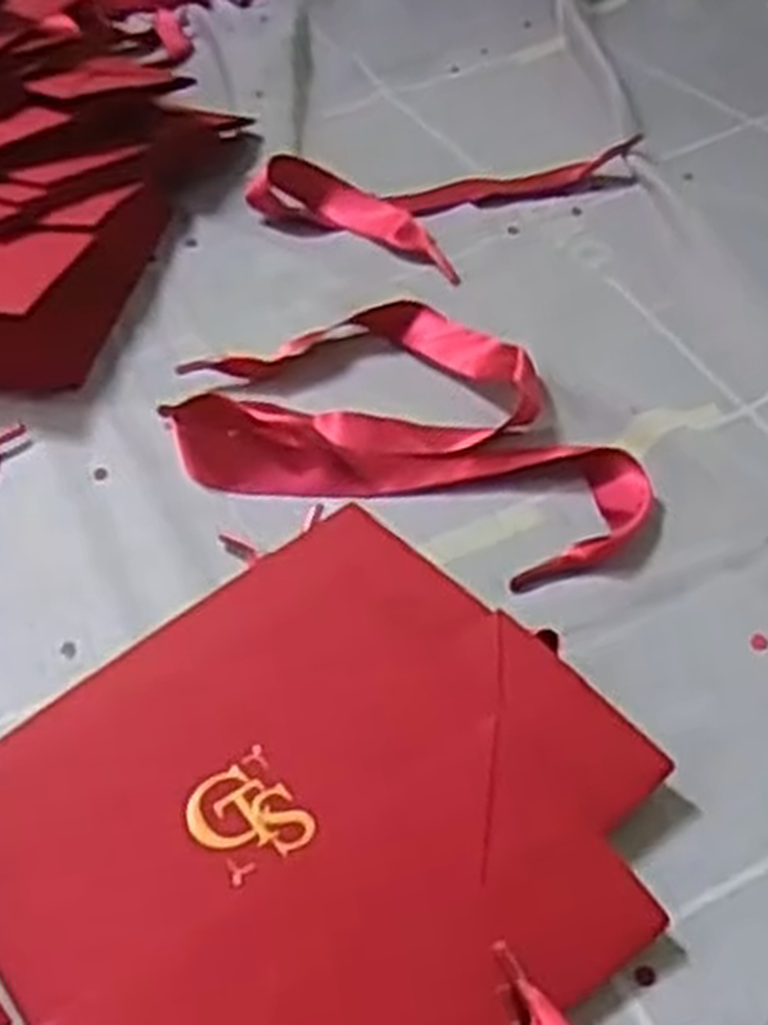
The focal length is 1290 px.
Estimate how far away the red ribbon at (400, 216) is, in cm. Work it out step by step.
Opposite edges: (250, 179), (622, 157)
Actual size ≈ 16.8 cm
Apparent size = √((622 − 250)² + (179 − 157)²) = 373 px
Depth = focal length × actual size / apparent size = 1290 × 16.8 / 373 = 58.1 cm
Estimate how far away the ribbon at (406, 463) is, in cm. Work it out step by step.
Opposite edges: (184, 365), (649, 519)
Actual size ≈ 17.9 cm
Apparent size = √((649 − 184)² + (519 − 365)²) = 490 px
Depth = focal length × actual size / apparent size = 1290 × 17.9 / 490 = 47.1 cm
